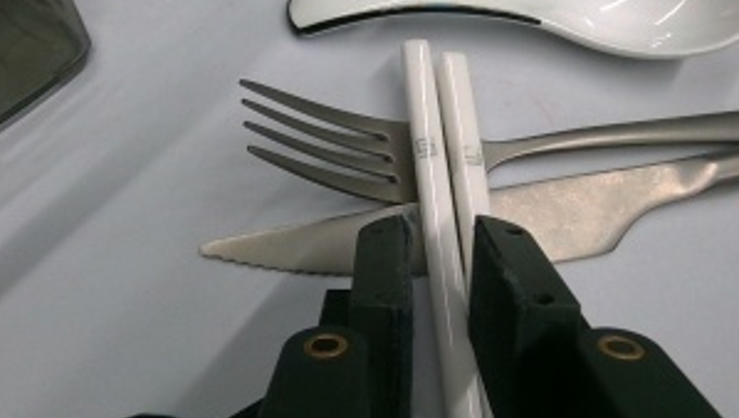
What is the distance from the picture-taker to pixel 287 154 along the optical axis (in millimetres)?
135

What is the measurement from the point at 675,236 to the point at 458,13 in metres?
0.084

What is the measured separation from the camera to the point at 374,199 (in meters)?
0.122

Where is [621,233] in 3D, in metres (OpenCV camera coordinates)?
(0.065, 0.006, 0.135)

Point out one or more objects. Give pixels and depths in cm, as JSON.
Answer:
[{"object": "white chopsticks", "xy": [443, 154], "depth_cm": 12.0}]

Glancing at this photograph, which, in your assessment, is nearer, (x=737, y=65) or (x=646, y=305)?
(x=646, y=305)

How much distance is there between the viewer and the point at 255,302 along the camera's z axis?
11.8 centimetres

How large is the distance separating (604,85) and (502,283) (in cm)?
10.5

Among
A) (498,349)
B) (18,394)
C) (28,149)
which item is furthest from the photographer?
(28,149)

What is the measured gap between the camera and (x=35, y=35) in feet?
0.401

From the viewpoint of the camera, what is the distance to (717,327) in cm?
12.8

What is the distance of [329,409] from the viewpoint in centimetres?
5.7

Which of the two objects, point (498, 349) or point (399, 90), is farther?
point (399, 90)

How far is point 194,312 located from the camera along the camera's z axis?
0.115m

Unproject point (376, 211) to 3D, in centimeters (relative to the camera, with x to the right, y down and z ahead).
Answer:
(0.2, 0.1, 12.0)

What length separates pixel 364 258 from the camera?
8.6 centimetres

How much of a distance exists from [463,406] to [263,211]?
64 millimetres
